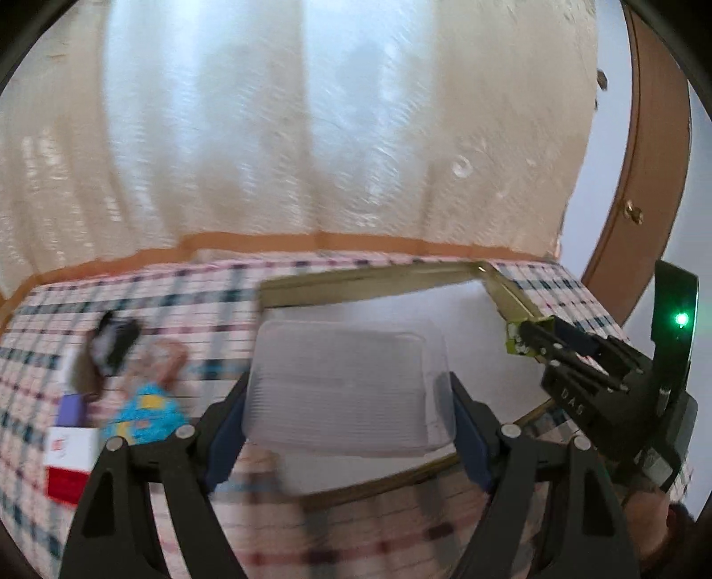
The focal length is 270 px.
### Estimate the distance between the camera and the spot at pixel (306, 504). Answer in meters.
0.149 m

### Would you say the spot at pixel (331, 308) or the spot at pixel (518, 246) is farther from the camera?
The spot at pixel (518, 246)

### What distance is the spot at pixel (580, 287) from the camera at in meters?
0.413 m

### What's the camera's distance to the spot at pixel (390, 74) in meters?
0.222 m

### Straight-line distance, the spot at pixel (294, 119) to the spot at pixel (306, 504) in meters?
0.355 m

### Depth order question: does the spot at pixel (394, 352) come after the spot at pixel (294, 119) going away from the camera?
No

